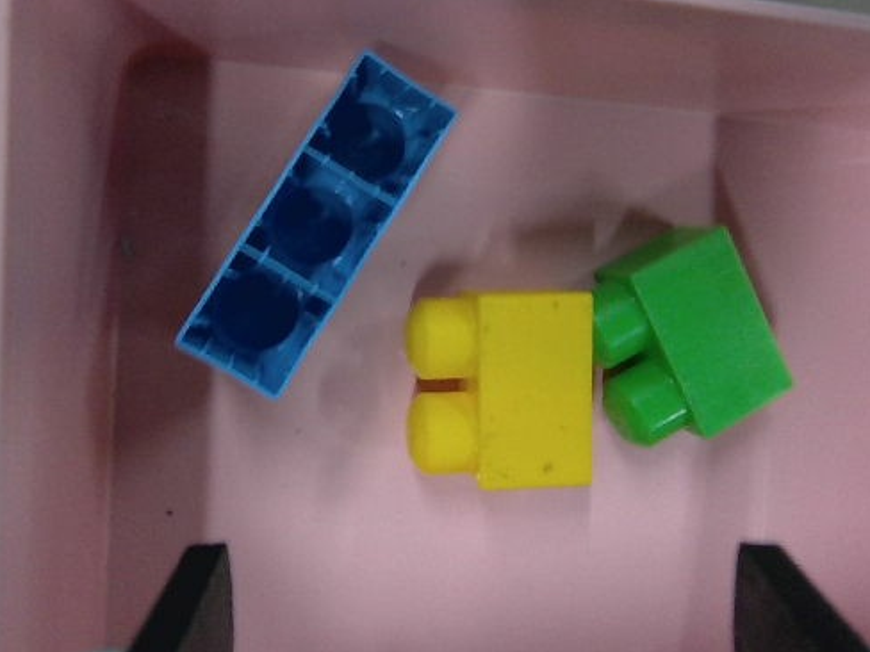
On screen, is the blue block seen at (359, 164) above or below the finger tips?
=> Above.
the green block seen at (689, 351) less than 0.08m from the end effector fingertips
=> No.
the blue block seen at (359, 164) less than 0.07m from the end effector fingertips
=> No.
